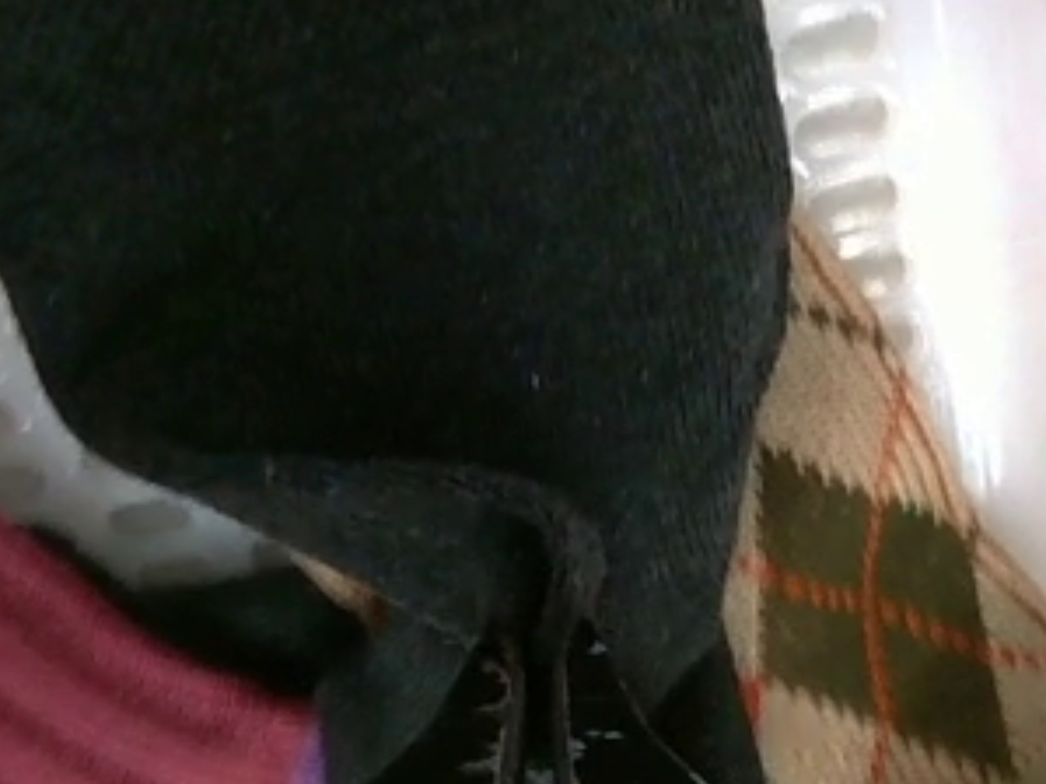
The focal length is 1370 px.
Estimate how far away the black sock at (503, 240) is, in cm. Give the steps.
True size ≈ 7.7 cm
Opposite edges: (68, 426), (782, 121)
Size in pixels = sqrt((782 - 68)^2 + (426 - 121)^2) = 776 px
Distance = focal length * true size / size in pixels = 1370 * 7.7 / 776 = 13.6 cm
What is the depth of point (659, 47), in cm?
12.6
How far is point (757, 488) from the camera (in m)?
0.167
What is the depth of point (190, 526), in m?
0.172
